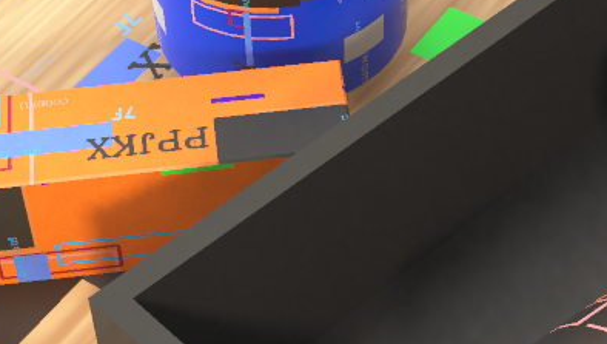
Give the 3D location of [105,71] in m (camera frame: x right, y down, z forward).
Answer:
(-0.068, -0.034, 0.605)

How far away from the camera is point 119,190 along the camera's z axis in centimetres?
51.6

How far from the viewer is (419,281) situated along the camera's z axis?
0.533m

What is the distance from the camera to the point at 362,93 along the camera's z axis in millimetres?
593

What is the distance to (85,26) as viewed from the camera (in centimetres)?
62.1

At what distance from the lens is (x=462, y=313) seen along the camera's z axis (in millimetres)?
524

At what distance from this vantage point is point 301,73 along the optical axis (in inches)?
21.11

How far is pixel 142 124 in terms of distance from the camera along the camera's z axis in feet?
1.719

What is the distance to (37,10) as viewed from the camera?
62.8 centimetres

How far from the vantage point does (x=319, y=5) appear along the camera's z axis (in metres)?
0.552
